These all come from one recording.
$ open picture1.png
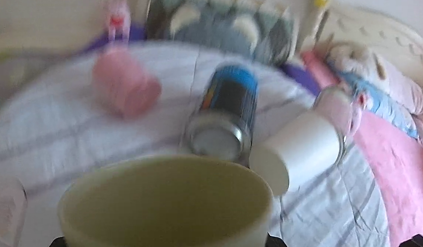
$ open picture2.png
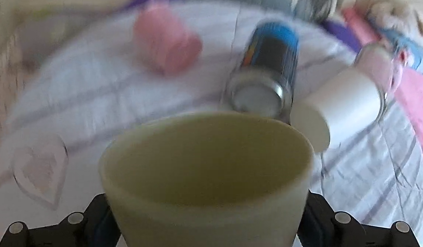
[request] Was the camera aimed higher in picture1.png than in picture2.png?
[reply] yes
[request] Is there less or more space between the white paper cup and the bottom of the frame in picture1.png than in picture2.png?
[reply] less
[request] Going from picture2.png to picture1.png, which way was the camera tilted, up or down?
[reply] up
